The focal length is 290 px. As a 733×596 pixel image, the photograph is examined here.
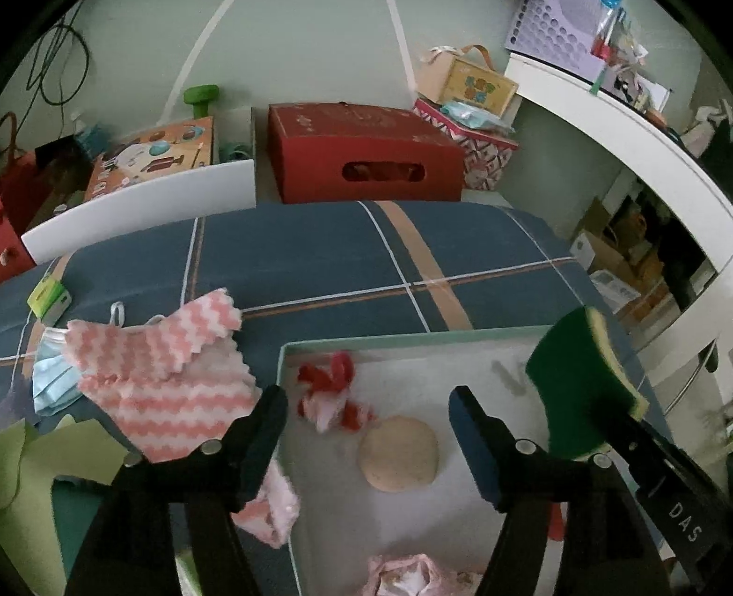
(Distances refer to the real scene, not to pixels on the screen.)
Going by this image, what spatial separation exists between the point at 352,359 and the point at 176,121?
0.620 m

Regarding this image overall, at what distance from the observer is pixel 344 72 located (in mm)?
488

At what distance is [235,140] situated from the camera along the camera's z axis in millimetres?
493

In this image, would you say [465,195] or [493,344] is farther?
[465,195]

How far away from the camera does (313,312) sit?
8.95 inches

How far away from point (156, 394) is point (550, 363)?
0.262 metres

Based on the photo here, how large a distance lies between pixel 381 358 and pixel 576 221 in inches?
65.29

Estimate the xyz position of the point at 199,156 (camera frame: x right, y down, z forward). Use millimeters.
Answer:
(-239, -209, 329)

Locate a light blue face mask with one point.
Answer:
(48, 383)

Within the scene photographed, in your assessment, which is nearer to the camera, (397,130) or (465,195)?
(397,130)

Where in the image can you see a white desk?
[648,149]

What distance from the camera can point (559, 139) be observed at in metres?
0.791

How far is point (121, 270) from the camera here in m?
0.216

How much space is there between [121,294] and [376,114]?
0.544 meters

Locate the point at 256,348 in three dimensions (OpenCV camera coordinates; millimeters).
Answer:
(-81, 36, 198)

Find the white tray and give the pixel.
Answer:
[414, 334]

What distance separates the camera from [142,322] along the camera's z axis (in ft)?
0.617

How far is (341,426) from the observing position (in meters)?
0.170

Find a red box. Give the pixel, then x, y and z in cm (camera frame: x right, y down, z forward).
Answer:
[367,154], at (0.2, -22.4, 40.9)

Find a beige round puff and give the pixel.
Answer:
(399, 458)

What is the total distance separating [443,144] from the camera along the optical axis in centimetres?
45.3

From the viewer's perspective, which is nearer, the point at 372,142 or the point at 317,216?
the point at 317,216
